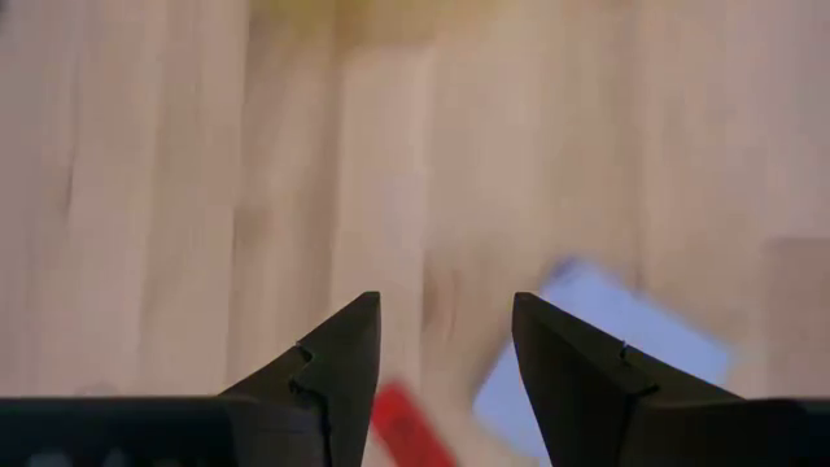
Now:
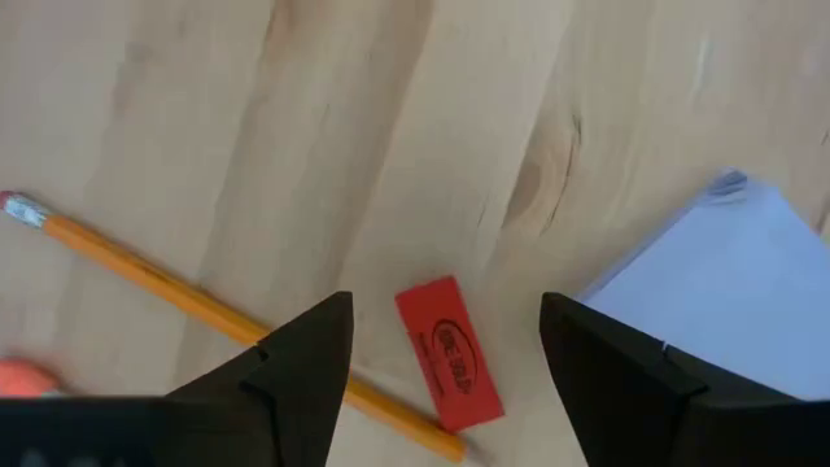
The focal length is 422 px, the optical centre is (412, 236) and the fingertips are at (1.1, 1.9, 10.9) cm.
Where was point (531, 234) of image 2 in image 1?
[442, 336]
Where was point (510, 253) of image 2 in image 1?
[431, 353]
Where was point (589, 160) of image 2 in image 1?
[467, 274]
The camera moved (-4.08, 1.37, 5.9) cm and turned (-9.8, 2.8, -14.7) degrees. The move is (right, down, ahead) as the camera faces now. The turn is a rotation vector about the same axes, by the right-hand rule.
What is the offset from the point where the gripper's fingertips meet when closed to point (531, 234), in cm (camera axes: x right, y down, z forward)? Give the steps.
Match in image 1: (442, 336)
Lens distortion: small
Without the rotation = (442, 336) rotated by (9.8, -2.8, 14.7) degrees = (404, 264)
Shift in x = 404 - 531 = -127 px
Pixels from centre = 404 - 412 = -8 px
Depth = (focal length * move right - pixels from centre * move ahead) / shift = (422 * (-4.08) - (-8) * 5.9) / (-127) = (-1721.76 - (-47.2)) / (-127) = -1674.56 / (-127) = 13.2 cm
Right of the camera = (x - centre x) * depth / focal length = (531 - 412) * 13.2 / 422 = 3.7 cm
Down from the camera = (y - centre y) * depth / focal length = (234 - 236) * 13.2 / 422 = -0.1 cm
Offset = (right, down, depth) - fingertips = (3.7, -0.1, 13.2) - (1.1, 1.9, 10.9) = (2.6, -2.0, 2.3) cm
Between the fingers? no
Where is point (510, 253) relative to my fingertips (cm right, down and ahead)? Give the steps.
Match in image 1: (431, 353)
Lens distortion: small
Without the rotation = (431, 353) rotated by (9.8, -2.8, 14.7) degrees = (390, 277)
Shift in x = 390 - 510 = -120 px
Pixels from centre = 390 - 412 = -22 px
Depth = (focal length * move right - pixels from centre * move ahead) / shift = (422 * (-4.08) - (-22) * 5.9) / (-120) = (-1721.76 - (-129.8)) / (-120) = -1591.96 / (-120) = 13.3 cm
Right of the camera = (x - centre x) * depth / focal length = (510 - 412) * 13.3 / 422 = 3.1 cm
Down from the camera = (y - centre y) * depth / focal length = (253 - 236) * 13.3 / 422 = 0.5 cm
Offset = (right, down, depth) - fingertips = (3.1, 0.5, 13.3) - (1.1, 1.9, 10.9) = (2.0, -1.4, 2.4) cm
Between the fingers? no
